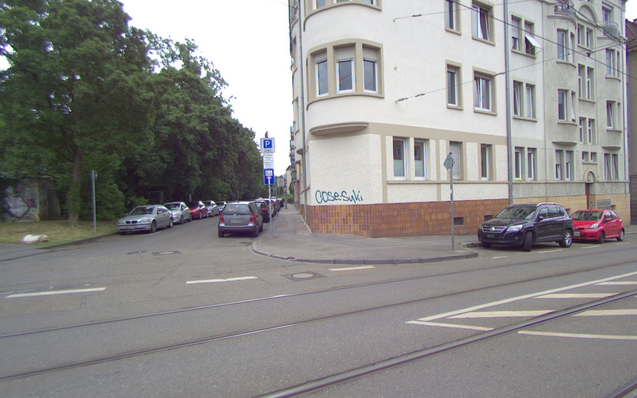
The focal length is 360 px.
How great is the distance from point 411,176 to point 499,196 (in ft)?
19.9

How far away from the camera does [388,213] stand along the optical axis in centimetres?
1435

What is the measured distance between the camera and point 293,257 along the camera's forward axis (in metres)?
10.2

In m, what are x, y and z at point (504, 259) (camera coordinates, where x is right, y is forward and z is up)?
(5.11, 9.77, -1.59)

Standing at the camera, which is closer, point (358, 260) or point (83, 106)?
point (358, 260)

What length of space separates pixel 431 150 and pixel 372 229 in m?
4.56

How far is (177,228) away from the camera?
2005 cm

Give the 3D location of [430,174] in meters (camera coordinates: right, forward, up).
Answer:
(4.88, 15.55, 1.01)

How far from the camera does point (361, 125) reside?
13.9m

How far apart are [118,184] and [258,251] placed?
20998 mm

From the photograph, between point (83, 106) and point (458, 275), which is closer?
point (458, 275)

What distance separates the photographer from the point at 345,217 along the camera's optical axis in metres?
14.3

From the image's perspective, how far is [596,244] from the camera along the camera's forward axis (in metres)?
12.9

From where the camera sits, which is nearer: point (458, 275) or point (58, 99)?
point (458, 275)

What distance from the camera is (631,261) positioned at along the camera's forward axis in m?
9.35

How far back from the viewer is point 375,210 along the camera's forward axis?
14.0 meters

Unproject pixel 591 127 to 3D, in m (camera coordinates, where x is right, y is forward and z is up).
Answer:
(17.60, 22.89, 4.44)

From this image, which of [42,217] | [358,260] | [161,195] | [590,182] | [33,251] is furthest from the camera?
[161,195]

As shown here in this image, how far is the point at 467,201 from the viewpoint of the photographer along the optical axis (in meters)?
16.7

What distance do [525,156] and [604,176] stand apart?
839cm

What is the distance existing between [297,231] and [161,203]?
73.7 ft

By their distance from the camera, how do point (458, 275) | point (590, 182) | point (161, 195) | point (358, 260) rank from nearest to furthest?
point (458, 275), point (358, 260), point (590, 182), point (161, 195)

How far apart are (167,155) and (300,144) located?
1425 cm
